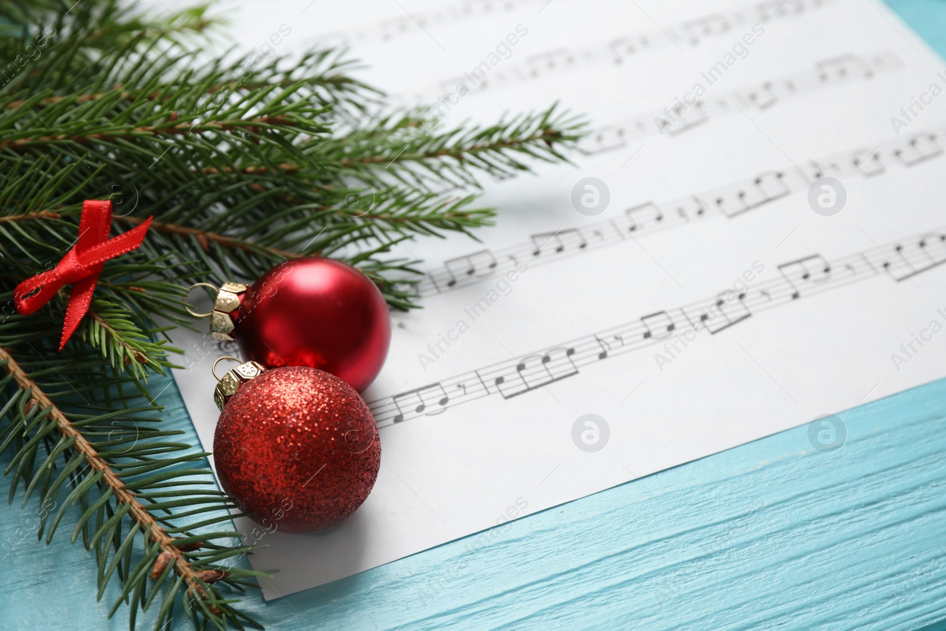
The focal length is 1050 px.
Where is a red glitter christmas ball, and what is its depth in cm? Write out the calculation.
Pixel: (297, 449)
Edges: (233, 394), (359, 504)
Size in the image = √((359 - 233)² + (504 - 394)²) = 167 px
Real size ≈ 4.0 cm
Depth = focal length × real size / size in the image = 1050 × 4.0 / 167 = 25.1 cm
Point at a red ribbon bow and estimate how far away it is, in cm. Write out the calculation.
Pixel: (80, 266)
Edges: (28, 313), (149, 217)
Size in the image = √((149 - 28)² + (313 - 217)²) = 154 px
Real size ≈ 3.8 cm
Depth = focal length × real size / size in the image = 1050 × 3.8 / 154 = 25.9 cm
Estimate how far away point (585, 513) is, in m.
0.285
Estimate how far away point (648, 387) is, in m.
0.311
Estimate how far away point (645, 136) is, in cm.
38.3
